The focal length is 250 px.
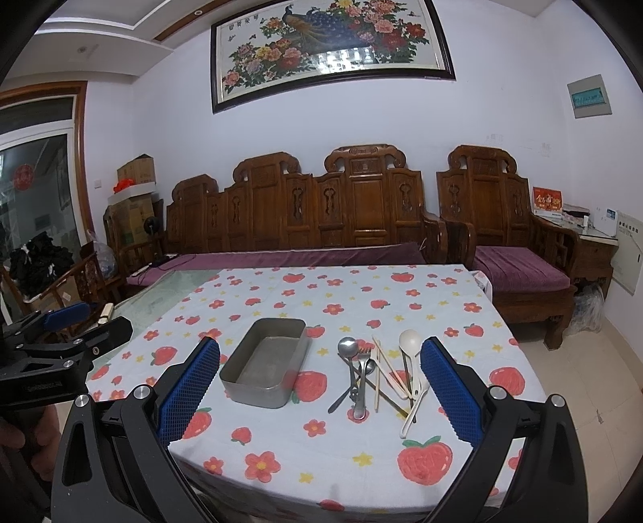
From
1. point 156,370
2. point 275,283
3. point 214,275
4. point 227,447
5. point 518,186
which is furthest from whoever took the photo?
point 518,186

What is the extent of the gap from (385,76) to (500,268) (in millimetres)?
1355

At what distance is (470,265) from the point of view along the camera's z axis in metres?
0.91

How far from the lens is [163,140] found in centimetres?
174.5

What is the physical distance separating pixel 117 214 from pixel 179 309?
1706 mm

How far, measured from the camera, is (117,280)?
1.52 meters

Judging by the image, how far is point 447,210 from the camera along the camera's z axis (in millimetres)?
1371

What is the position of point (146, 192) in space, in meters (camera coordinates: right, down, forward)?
(-1.572, -0.714, 1.756)

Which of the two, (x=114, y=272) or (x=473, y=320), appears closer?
(x=473, y=320)

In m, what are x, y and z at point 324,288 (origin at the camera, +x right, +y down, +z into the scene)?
(0.014, 0.054, 0.785)

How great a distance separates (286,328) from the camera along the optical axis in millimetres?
549

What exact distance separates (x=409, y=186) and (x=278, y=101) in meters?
1.08

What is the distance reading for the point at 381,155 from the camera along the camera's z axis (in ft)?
4.60

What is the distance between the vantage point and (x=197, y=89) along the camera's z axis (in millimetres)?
1497

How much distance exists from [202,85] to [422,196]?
6.478 feet

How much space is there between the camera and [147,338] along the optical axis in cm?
58.4

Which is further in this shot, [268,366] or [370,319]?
[370,319]

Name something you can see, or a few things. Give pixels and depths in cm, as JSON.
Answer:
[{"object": "strawberry-print worktop", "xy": [281, 451], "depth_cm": 29.1}, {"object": "empty grey rectangular metal tin", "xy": [266, 368], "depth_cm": 46.7}]
